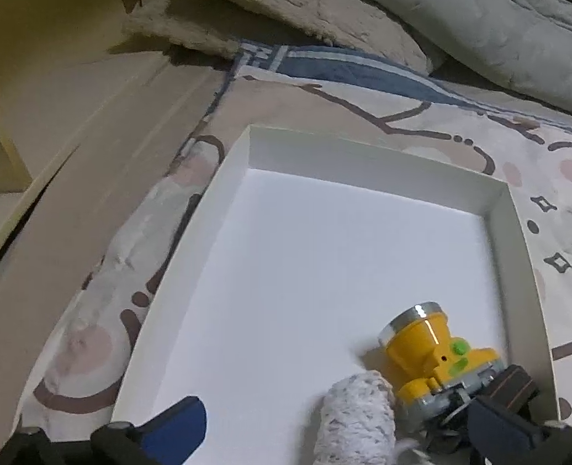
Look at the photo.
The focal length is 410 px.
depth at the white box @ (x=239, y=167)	0.40 metres.
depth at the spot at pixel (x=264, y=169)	0.43 metres.
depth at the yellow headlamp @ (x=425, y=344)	0.24 metres.
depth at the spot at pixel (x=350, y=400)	0.22 metres.
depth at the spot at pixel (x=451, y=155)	0.47 metres.
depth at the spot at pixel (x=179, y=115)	0.55 metres.
